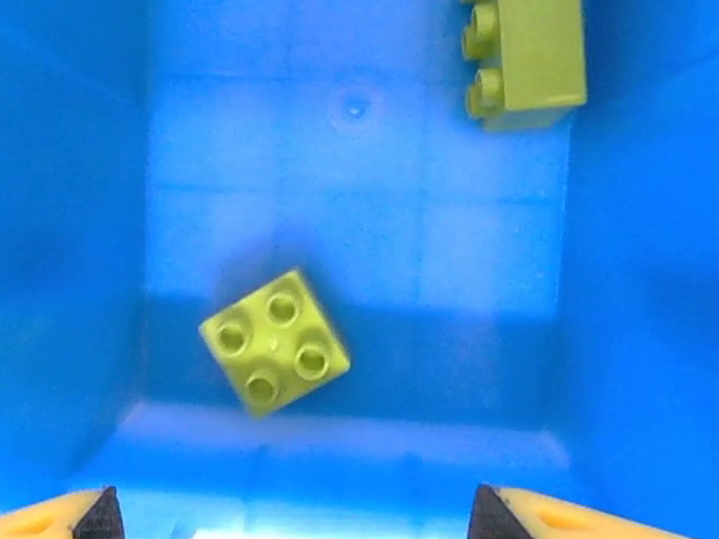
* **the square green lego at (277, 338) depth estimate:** 18 cm
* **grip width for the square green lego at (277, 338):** 3 cm
